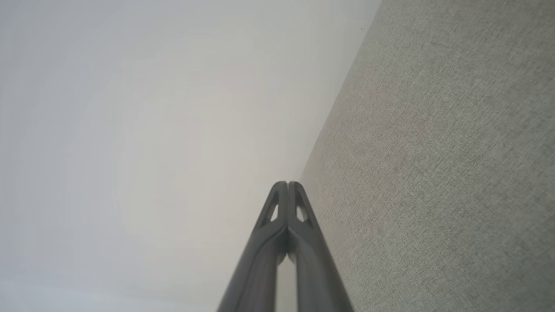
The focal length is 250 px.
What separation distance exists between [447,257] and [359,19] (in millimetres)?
483

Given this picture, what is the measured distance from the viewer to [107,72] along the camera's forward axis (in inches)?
19.15

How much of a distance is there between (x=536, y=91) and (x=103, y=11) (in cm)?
58.4

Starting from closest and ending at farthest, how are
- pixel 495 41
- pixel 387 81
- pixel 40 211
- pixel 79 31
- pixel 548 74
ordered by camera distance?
pixel 548 74 → pixel 495 41 → pixel 387 81 → pixel 79 31 → pixel 40 211

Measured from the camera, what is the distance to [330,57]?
531 millimetres

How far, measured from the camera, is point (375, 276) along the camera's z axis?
20.8 cm

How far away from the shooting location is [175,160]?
1.951 ft

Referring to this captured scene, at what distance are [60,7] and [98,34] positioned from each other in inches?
2.66

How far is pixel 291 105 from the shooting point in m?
0.58

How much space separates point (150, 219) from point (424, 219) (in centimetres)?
67.6

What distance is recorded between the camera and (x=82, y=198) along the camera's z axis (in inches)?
24.11

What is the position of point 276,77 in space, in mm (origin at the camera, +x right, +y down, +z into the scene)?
(-1, -171, 542)

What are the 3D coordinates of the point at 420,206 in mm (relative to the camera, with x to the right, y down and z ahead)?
(102, 36, 177)

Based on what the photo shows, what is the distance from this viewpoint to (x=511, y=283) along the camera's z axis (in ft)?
0.38

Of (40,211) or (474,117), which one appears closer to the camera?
(474,117)

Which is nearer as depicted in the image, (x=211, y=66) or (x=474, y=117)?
(x=474, y=117)

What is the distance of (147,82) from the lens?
1.643 feet

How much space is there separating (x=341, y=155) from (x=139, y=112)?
0.44 meters

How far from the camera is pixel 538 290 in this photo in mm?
105

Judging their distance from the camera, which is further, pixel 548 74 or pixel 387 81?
pixel 387 81

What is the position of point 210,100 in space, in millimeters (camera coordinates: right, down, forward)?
(-143, -119, 534)

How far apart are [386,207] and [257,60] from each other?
0.41 meters

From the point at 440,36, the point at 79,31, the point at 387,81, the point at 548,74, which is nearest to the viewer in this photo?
the point at 548,74
